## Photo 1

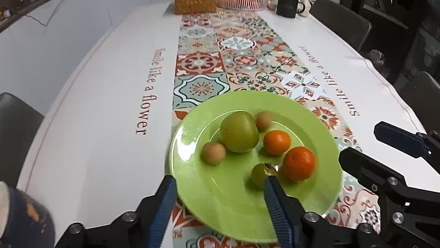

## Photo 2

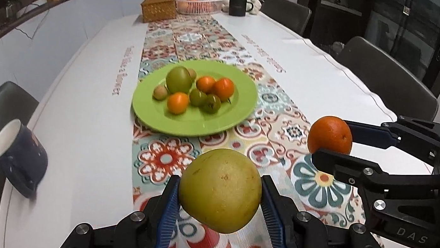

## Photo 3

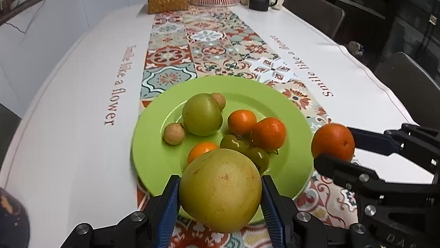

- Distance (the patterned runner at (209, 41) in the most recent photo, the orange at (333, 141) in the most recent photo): 0.395m
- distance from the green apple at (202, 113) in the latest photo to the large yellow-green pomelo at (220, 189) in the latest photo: 0.131m
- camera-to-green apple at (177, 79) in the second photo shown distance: 0.318m
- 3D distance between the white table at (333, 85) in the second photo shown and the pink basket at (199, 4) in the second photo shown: 0.703m
